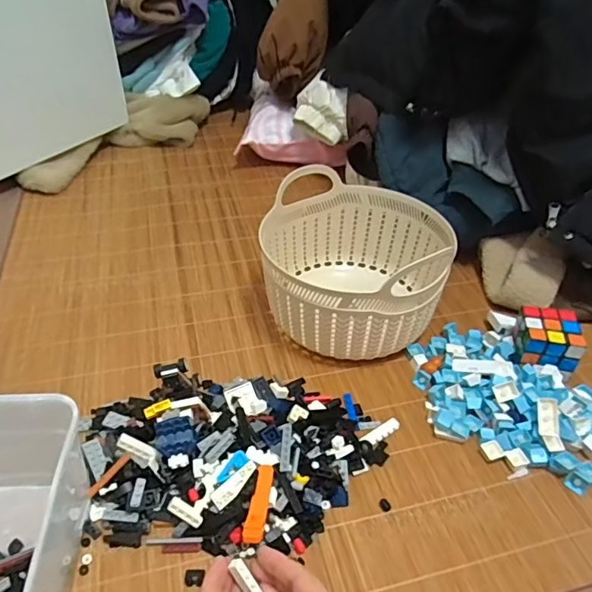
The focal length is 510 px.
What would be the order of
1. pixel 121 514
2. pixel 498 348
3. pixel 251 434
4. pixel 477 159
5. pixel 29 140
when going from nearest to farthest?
pixel 121 514, pixel 251 434, pixel 498 348, pixel 477 159, pixel 29 140

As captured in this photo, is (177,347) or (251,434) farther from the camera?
(177,347)

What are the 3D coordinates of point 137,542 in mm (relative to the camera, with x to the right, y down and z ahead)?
(-137, 214, 445)

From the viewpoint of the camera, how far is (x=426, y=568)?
435 mm

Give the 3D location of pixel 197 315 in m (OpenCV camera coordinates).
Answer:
(-0.128, 0.025, 0.669)

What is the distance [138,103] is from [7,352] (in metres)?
0.62

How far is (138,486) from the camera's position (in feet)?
1.52

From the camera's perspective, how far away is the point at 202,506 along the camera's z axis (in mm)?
460

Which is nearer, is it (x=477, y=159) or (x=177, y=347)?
(x=177, y=347)

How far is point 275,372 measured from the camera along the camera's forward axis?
1.968ft

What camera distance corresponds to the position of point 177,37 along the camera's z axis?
1.00m

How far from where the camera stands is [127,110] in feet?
3.40

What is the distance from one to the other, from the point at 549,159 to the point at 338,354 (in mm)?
359

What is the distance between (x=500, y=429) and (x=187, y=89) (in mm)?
862

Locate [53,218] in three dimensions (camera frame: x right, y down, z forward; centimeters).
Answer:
(-39.5, -12.5, 83.3)

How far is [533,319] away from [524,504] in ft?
0.68

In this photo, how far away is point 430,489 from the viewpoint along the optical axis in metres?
0.49

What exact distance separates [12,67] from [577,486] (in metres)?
0.98

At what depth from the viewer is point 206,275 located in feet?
2.41

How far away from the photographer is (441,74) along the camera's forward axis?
0.68 meters

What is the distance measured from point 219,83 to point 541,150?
2.430 feet

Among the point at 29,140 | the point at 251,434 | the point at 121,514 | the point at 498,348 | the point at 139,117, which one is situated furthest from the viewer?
the point at 139,117

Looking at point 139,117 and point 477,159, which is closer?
point 477,159
